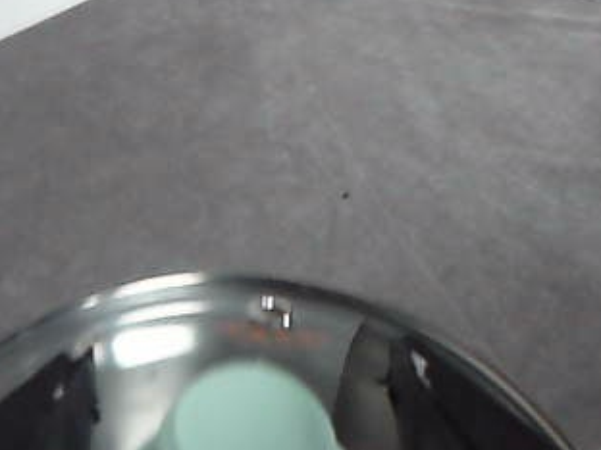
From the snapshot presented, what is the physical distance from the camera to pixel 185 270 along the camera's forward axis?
0.451 m

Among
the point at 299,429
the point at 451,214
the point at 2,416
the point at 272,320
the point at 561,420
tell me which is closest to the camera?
the point at 2,416

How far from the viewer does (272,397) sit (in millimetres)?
157

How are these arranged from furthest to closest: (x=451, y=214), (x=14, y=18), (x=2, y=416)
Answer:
(x=14, y=18)
(x=451, y=214)
(x=2, y=416)

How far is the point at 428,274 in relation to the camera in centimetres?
46.7

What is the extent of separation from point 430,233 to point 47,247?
0.209 metres

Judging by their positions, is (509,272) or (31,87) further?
(31,87)

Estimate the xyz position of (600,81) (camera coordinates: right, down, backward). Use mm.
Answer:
(215, -104, -642)

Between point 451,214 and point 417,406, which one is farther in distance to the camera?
point 451,214

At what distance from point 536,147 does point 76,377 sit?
49.9 centimetres

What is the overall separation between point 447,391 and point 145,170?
1.399ft

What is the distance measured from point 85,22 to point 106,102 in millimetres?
115

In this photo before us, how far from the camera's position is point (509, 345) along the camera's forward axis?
1.420 ft

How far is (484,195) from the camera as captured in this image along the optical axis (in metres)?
0.524

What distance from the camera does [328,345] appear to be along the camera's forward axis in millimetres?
229

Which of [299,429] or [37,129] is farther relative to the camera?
[37,129]

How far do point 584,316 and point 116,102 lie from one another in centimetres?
31.2

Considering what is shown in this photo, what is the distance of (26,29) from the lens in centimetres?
63.0

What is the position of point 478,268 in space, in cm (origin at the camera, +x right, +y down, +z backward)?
(9.4, 2.2, -47.3)

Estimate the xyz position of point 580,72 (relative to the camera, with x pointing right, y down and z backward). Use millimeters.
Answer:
(205, -113, -650)

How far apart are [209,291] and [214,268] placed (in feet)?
0.731

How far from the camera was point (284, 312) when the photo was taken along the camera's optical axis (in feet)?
0.760

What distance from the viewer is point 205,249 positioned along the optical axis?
1.528 feet
